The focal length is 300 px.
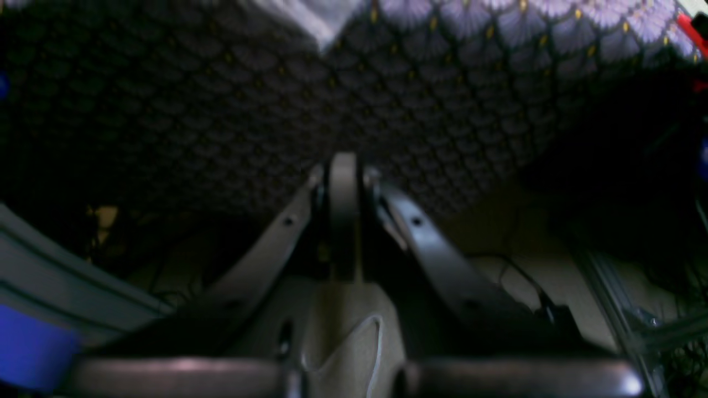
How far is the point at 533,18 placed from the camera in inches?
7.77

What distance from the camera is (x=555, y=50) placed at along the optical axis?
0.698 feet

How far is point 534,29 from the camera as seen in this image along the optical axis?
20.0cm

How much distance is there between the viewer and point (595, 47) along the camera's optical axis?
213mm

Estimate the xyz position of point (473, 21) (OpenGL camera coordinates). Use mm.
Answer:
(76, 115, -195)

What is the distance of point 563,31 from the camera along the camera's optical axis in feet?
0.67

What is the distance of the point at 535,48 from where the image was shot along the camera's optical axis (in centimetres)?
21.1

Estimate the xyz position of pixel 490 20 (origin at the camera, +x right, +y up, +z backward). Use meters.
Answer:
(0.088, 0.116, -0.196)

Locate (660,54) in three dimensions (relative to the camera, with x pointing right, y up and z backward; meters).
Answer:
(0.227, 0.108, -0.222)

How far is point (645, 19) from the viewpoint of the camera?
8.55 inches

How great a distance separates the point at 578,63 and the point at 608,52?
2.0 centimetres

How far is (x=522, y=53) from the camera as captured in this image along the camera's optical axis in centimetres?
21.4

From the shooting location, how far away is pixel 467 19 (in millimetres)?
193
